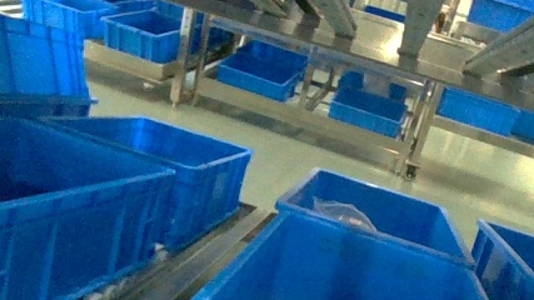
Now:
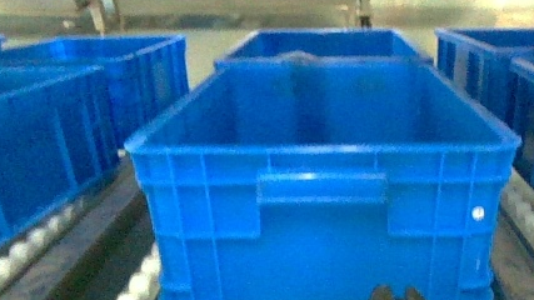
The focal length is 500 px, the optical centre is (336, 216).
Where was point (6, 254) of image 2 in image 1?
out of view
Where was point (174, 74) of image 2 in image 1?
[232, 182]
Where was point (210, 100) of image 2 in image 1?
[265, 248]
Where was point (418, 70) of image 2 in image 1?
[460, 273]
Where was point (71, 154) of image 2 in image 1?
[120, 244]
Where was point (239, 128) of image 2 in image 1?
[279, 267]
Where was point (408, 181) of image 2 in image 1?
out of view
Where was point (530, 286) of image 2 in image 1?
out of view
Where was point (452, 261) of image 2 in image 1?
out of view
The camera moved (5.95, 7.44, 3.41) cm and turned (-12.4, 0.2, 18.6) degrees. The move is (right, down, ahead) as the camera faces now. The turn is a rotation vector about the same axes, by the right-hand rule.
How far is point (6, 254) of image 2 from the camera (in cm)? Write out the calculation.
In image 1: out of view, so can't triangulate
Depth by eye ≈ 61.6 cm
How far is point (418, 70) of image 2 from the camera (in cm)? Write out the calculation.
In image 1: (460, 273)
Lens distortion: small
With the camera's turn undone = (460, 273) rotated by (12.4, -0.2, -18.6) degrees = (453, 124)
Parallax in y = 124 - 70 = 54 px
Pixels from centre = 124 - 216 = -92 px
Depth = (focal length * move down - pixels from centre * move ahead) / parallax = (500 * 7.44 - (-92) * 3.41) / 54 = (3720 - (-313.72)) / 54 = 4033.72 / 54 = 74.7 cm
